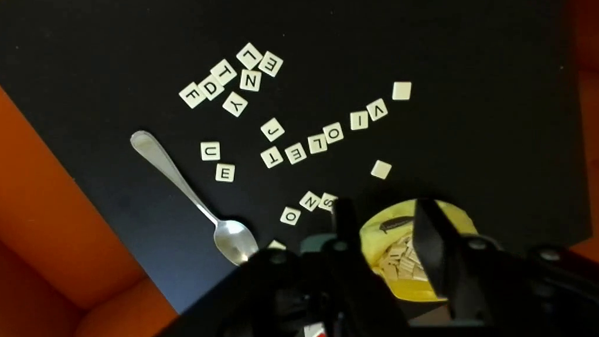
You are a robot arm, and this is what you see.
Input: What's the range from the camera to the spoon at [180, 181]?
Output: I'd say 46 centimeters.
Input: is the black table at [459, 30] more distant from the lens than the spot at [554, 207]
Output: no
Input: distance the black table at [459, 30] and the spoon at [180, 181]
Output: 33 centimeters or so.
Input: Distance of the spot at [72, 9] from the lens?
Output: Roughly 38 centimeters from the viewpoint.
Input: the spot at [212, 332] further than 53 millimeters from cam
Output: yes
